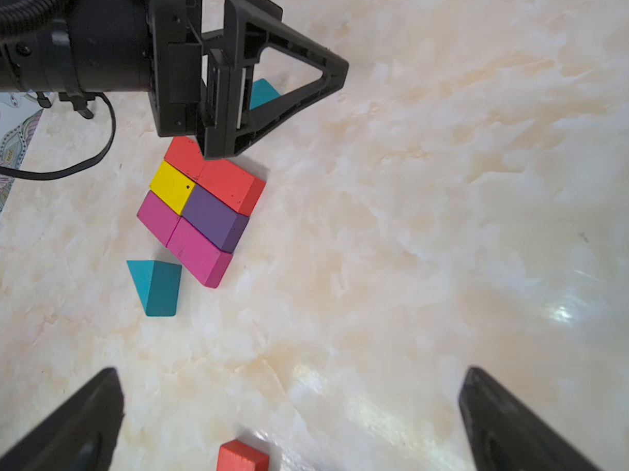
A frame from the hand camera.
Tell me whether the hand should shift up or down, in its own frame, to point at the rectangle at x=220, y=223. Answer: Down
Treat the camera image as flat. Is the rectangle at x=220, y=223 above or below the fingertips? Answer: Above
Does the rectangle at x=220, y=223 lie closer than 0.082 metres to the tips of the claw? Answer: No
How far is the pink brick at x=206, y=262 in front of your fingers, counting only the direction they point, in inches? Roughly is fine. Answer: Around 6 inches
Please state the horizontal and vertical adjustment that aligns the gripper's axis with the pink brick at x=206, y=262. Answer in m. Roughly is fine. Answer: Left: 0.07 metres / down: 0.08 metres
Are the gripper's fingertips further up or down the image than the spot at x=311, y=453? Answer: Up
